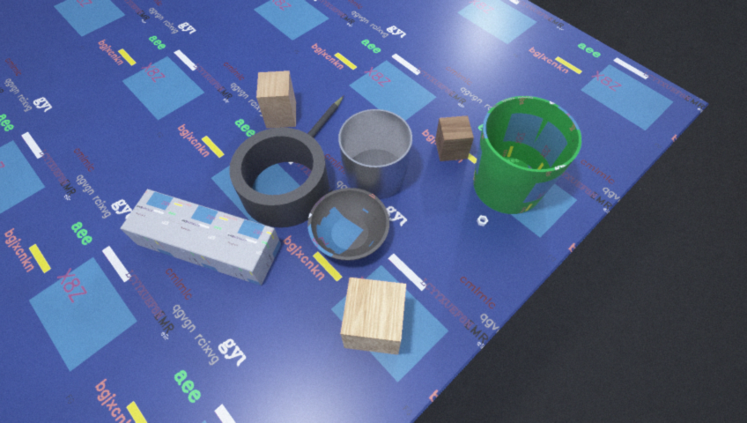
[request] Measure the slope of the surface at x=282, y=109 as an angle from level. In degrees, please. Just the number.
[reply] 90
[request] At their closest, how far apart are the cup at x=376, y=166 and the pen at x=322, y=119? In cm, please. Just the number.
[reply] 5.7
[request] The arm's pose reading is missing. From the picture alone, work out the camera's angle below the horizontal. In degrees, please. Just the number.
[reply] 60
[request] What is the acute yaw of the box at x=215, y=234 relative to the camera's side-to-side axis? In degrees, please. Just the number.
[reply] 19
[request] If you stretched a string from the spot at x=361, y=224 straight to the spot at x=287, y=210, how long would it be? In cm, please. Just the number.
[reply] 8.1
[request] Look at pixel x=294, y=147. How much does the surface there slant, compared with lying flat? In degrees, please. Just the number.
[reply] 90
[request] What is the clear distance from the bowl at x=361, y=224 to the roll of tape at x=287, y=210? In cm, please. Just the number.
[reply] 0.4
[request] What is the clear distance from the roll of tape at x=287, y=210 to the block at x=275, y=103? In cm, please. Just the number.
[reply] 4.2
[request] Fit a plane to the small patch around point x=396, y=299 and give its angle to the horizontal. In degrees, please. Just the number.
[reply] 0
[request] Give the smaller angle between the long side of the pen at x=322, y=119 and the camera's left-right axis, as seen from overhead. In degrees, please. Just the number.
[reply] 60
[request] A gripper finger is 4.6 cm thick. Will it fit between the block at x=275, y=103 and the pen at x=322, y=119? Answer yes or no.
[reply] no
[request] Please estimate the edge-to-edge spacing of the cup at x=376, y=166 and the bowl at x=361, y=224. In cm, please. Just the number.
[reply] 0.3
